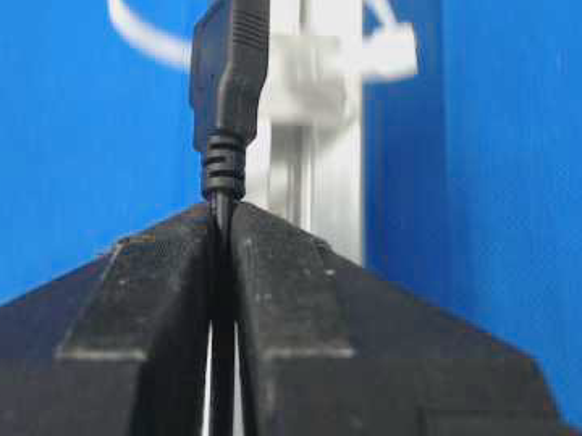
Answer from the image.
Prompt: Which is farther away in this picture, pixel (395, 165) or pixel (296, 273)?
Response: Pixel (395, 165).

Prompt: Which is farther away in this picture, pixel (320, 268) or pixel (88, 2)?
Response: Pixel (88, 2).

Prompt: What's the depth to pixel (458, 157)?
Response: Roughly 245 mm.

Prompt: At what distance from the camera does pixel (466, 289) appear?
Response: Roughly 232 mm.

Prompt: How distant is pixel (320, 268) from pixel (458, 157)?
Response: Roughly 136 mm.

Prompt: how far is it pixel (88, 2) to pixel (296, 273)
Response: Roughly 162 mm.

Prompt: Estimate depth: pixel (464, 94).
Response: Roughly 251 mm.

